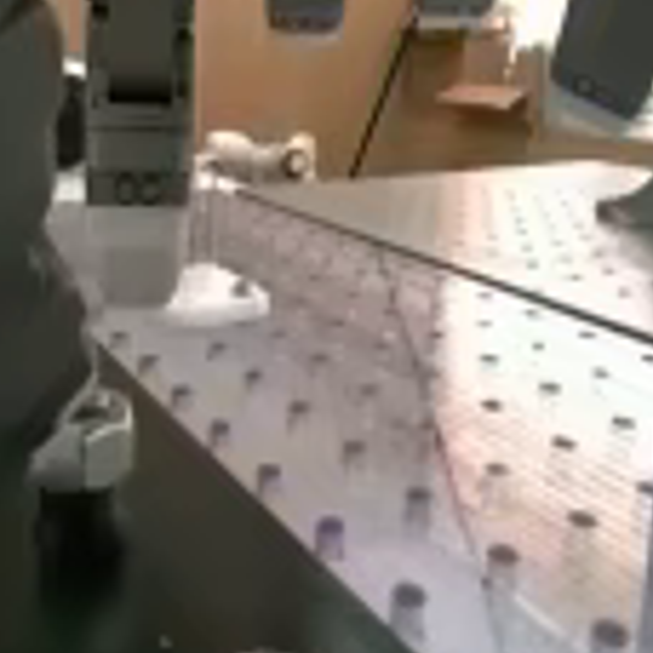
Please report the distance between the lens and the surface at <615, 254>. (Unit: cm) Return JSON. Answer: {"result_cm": 41.4}
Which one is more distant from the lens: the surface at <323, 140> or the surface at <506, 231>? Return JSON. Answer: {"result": "surface at <323, 140>"}
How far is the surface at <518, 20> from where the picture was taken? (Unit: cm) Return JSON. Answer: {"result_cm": 324.5}
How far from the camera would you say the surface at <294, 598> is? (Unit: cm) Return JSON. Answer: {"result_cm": 13.5}
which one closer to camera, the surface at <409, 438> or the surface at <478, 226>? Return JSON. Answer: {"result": "surface at <409, 438>"}
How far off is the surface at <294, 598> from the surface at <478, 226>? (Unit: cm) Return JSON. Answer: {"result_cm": 35.1}
